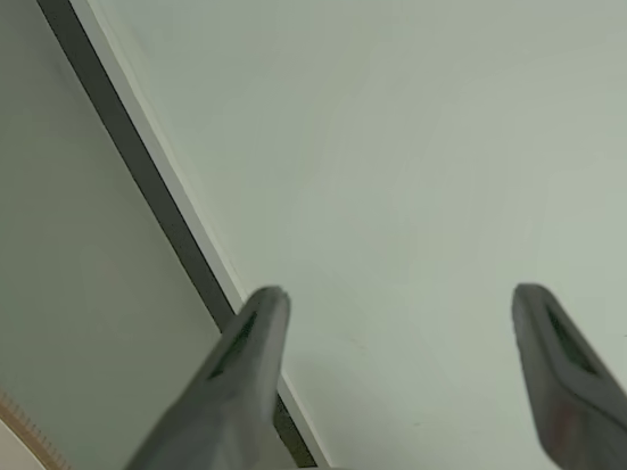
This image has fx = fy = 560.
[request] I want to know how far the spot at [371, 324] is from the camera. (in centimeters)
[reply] That's 82.0 cm.
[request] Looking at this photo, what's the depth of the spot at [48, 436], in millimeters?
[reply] 598 mm or so.
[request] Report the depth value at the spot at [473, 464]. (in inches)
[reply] Close to 36.4 in.
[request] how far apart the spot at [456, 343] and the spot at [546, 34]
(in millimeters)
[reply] About 442 mm, straight-line.
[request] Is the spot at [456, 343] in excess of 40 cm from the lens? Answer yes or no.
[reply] Yes.
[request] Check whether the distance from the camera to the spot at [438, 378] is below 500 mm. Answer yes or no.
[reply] No.
